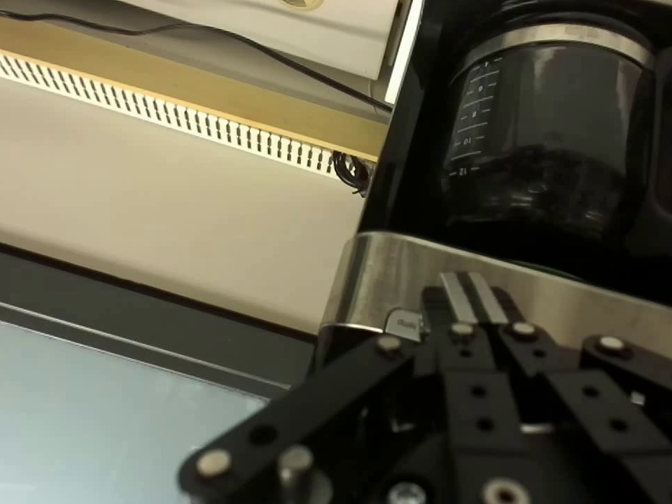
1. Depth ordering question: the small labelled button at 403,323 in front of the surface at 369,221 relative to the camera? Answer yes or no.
Yes
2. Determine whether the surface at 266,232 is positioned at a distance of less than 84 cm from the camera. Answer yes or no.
Yes
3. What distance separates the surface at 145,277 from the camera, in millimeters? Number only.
608
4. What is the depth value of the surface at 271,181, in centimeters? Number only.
64.6
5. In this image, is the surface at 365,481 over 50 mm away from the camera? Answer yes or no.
Yes
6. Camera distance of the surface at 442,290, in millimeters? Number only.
160
